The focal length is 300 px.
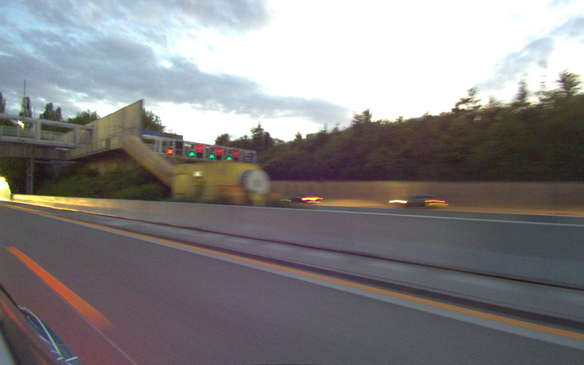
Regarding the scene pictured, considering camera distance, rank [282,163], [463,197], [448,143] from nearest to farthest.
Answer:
[463,197] < [448,143] < [282,163]

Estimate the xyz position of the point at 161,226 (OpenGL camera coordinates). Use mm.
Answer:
(-4665, -1609, -11270)

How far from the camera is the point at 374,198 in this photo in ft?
120

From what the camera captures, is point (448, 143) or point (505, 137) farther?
point (448, 143)

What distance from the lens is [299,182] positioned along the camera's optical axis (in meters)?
44.6

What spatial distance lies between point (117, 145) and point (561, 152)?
40003mm

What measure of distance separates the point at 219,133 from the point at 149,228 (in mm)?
70458

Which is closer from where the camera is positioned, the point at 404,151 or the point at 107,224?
the point at 107,224

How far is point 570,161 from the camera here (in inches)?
1072

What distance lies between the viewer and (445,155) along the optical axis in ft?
113

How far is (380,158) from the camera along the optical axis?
1625 inches

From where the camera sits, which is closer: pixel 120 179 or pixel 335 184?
pixel 120 179

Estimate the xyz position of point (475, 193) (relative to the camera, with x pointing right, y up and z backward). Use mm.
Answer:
(18317, -1189, -29596)

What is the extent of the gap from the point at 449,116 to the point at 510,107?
7658 millimetres

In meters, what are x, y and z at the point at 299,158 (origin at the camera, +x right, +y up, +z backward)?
(2.18, 3.94, -54.25)

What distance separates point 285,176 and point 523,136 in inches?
1212

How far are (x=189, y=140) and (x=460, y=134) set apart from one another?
36.4 meters

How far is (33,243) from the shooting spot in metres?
8.24

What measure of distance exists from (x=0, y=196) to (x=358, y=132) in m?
51.6

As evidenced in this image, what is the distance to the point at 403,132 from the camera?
42214 millimetres

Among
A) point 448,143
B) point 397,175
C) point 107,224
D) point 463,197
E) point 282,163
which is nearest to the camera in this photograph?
point 107,224

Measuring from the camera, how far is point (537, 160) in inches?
1151

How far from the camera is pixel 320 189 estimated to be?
42235 millimetres
